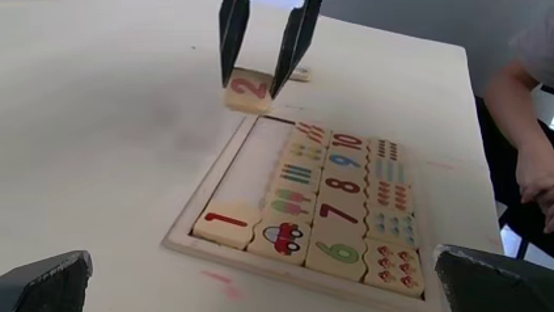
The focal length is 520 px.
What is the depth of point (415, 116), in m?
0.462
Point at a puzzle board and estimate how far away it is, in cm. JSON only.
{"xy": [316, 206], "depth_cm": 28.7}
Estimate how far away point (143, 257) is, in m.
0.231
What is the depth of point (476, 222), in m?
0.311
